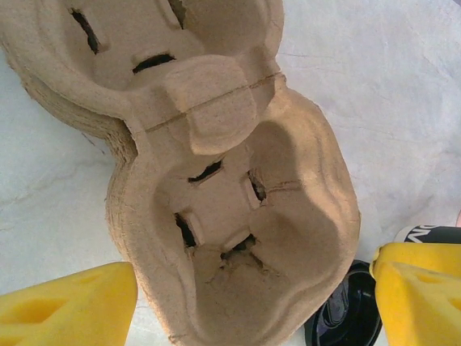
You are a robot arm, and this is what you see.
the loose black lid at 344,321 left/right of gripper: right
the top carrier at 234,232 left/right of gripper: left
forward distance from the gripper tips along the tool axis to the top carrier at 234,232: 7.1 centimeters
Up or down in image to aim the jaws at the loose black lid at 344,321: down
